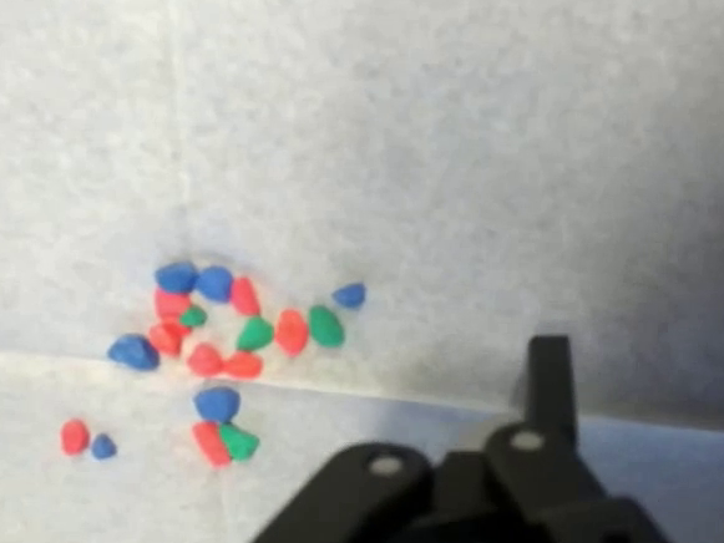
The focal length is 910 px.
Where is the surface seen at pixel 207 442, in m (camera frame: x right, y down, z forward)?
(-0.032, 0.037, 0.204)

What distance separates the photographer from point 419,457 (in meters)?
0.120

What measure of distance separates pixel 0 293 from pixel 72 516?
5.4cm

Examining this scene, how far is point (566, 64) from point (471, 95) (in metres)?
0.018

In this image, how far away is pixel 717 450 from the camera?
0.564ft

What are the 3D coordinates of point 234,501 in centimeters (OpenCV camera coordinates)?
(-2.7, 5.1, 20.7)

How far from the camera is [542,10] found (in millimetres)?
153

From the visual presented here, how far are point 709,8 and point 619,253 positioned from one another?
0.046 metres

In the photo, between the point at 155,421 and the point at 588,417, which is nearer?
the point at 588,417

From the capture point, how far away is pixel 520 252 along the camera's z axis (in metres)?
0.169

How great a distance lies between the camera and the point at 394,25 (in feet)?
0.530

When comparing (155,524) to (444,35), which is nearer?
(444,35)

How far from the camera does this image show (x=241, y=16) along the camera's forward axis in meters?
0.169

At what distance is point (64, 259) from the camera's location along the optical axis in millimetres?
197

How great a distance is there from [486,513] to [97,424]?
119 mm

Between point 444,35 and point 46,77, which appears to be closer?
point 444,35

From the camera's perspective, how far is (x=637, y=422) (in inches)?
6.87

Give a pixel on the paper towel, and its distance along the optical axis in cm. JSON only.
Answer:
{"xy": [469, 117], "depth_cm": 16.3}
